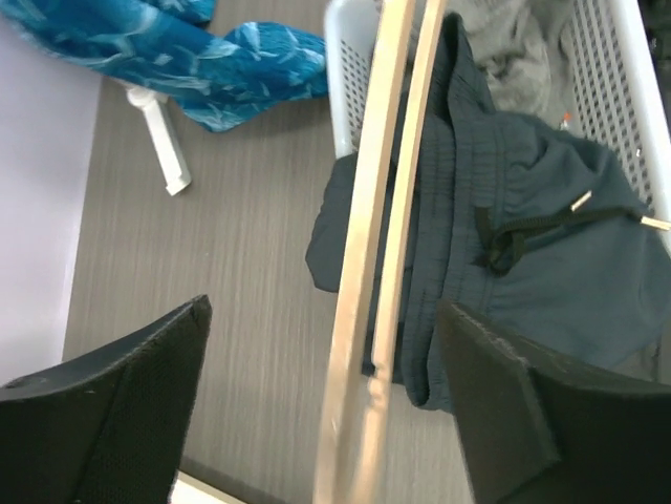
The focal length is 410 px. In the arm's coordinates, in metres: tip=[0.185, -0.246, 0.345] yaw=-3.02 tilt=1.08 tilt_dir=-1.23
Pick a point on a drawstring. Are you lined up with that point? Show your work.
Drawstring: pixel (504, 244)
Going straight down, the gripper lands at: (446, 314)
Gap right in the picture ≈ 0.064 m
Gap up in the picture ≈ 0.052 m
Picture right, in the arm's axes = (cos(yaw), sin(yaw)) = (cos(-3.02), sin(-3.02)) = (-0.993, -0.121)
Picture up, in the arm's axes = (-sin(yaw), cos(yaw)) = (0.121, -0.993)
Move = gap right · picture right + gap up · picture up = 0.064 · (-0.993, -0.121) + 0.052 · (0.121, -0.993) = (-0.057, -0.059) m
Goal = tip + move = (0.185, -0.246) + (-0.057, -0.059) = (0.128, -0.305) m
Length of the move = √((-0.057)² + (-0.059)²) = 0.082 m
Lined up (within 0.02 m)? 0.082 ≥ 0.02, so no
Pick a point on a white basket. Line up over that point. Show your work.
White basket: pixel (621, 112)
Going straight down, the gripper lands at: (446, 314)
Gap right in the picture ≈ 0.163 m
Gap up in the picture ≈ 0.166 m
Picture right, in the arm's axes = (cos(yaw), sin(yaw)) = (cos(-3.02), sin(-3.02)) = (-0.993, -0.121)
Picture up, in the arm's axes = (-sin(yaw), cos(yaw)) = (0.121, -0.993)
Move = gap right · picture right + gap up · picture up = 0.163 · (-0.993, -0.121) + 0.166 · (0.121, -0.993) = (-0.142, -0.185) m
Goal = tip + move = (0.185, -0.246) + (-0.142, -0.185) = (0.043, -0.431) m
Length of the move = √((-0.142)² + (-0.185)²) = 0.233 m
Lined up before the move (within 0.02 m)? 0.233 ≥ 0.02, so no
